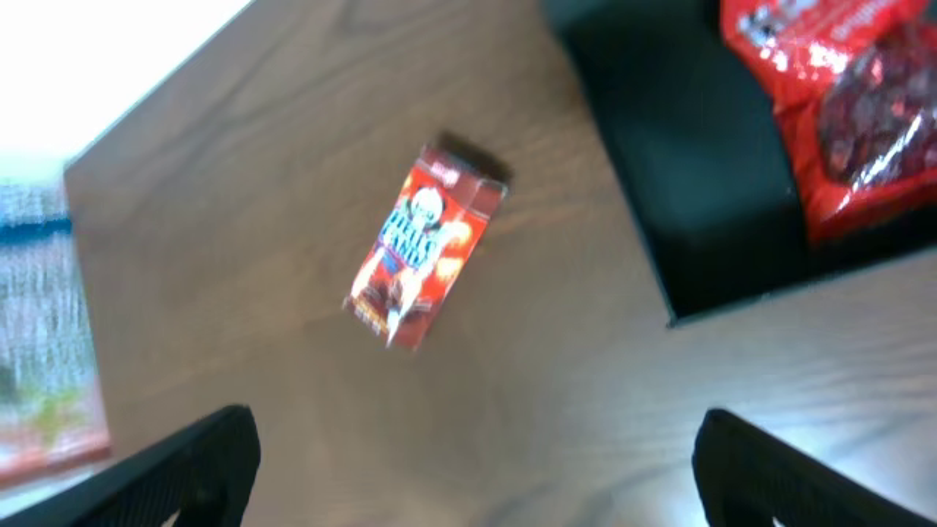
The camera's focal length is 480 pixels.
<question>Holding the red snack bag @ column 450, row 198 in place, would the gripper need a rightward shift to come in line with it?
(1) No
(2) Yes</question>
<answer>1</answer>
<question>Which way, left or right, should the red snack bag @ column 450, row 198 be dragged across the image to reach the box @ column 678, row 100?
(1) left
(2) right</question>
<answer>2</answer>
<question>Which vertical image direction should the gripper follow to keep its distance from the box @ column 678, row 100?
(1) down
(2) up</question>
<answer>1</answer>
